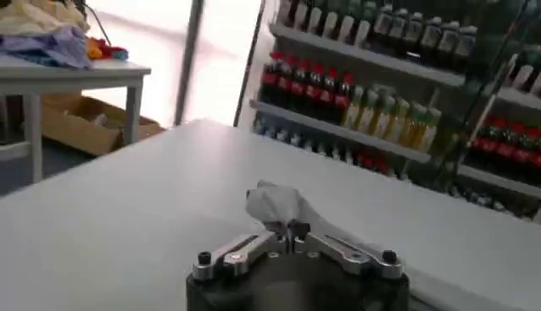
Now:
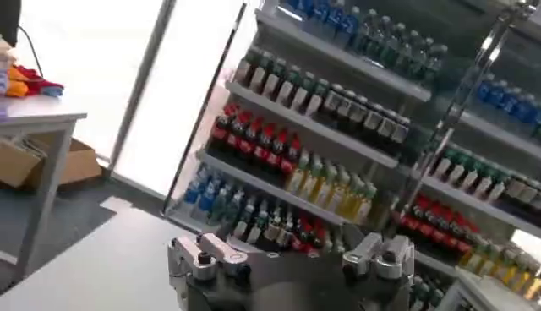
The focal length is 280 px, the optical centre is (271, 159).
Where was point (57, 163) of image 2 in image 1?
[134, 118]
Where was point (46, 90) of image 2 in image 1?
[115, 54]
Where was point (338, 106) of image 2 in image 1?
[390, 28]
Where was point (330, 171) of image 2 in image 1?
[387, 101]
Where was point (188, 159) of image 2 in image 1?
[244, 109]
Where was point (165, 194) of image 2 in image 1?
hidden
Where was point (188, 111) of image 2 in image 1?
[236, 73]
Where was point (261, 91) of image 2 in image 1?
[306, 28]
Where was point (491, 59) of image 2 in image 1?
out of view
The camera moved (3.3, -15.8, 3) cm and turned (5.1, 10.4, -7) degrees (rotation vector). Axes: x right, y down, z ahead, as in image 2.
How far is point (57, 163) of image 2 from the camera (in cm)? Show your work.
Match in image 1: (134, 118)
Lens distortion: small
Without the rotation = (134, 118) rotated by (-5.1, -10.4, 7) degrees = (72, 119)
Parallax in y = 119 - 163 = -44 px
Pixels from centre = 119 - 159 = -40 px
Depth = (focal length * move down - pixels from centre * move ahead) / parallax = (280 * (-15.8) - (-40) * 3) / (-44) = (-4424 - (-120)) / (-44) = -4304 / (-44) = 97.8 cm
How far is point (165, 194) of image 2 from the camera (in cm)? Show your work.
Match in image 1: hidden, so can't triangulate
Estimated depth: about 206.3 cm
